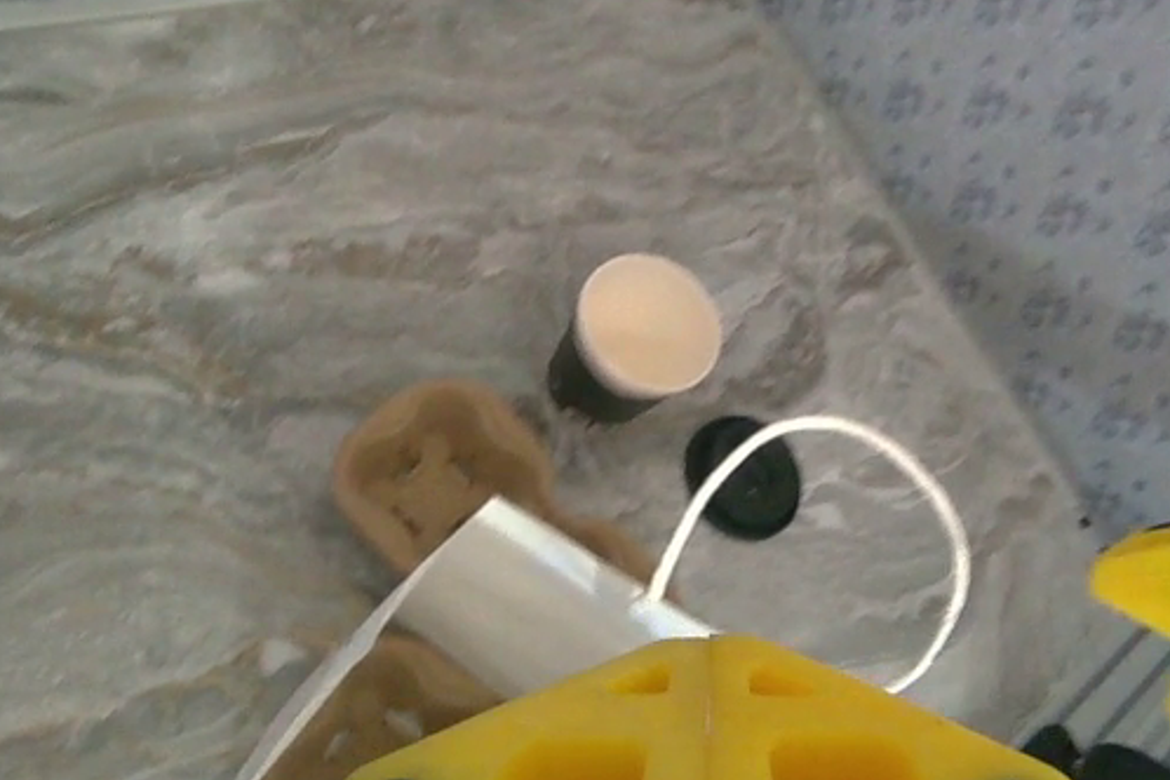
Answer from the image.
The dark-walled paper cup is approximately 0.085 meters in width.
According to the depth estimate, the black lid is 0.629 meters from the camera.
